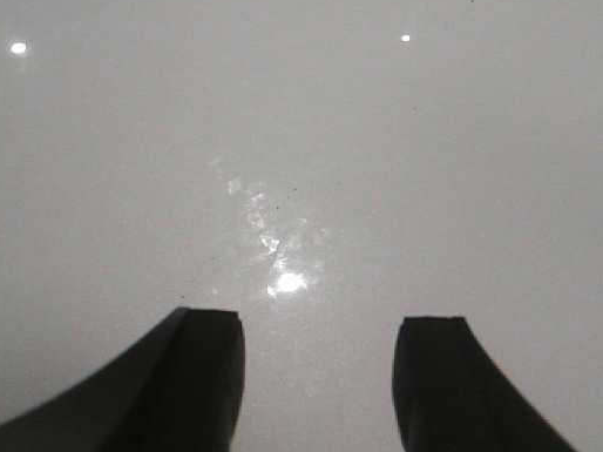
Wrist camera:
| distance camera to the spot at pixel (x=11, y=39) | 0.476 meters. |
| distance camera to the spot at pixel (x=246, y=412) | 0.292 meters. |
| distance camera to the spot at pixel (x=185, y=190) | 0.377 meters. |
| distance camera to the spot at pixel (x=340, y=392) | 0.295 meters. |
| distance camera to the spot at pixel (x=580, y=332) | 0.309 meters. |
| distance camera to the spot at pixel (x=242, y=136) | 0.404 meters. |
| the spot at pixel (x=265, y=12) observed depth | 0.488 meters. |
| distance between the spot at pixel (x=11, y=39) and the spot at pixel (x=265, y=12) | 0.206 meters. |
